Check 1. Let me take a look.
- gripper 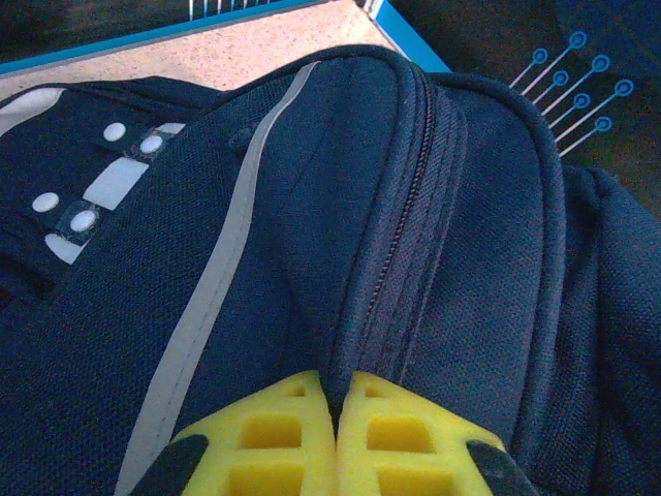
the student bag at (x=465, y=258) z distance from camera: 10.4 centimetres
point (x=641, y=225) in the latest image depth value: 12.5 centimetres
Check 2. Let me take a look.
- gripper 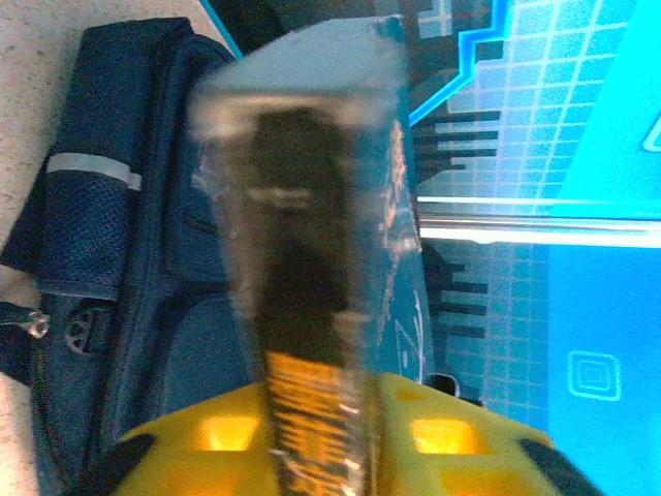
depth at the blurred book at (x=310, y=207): 4.2 centimetres
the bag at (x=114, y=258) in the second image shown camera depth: 24.9 centimetres
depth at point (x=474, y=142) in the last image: 59.3 centimetres
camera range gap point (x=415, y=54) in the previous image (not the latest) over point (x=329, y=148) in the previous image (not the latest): 45.4 centimetres
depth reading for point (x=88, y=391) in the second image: 24.8 centimetres
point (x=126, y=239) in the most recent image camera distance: 25.5 centimetres
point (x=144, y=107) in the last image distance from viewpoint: 26.3 centimetres
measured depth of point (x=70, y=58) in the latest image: 27.9 centimetres
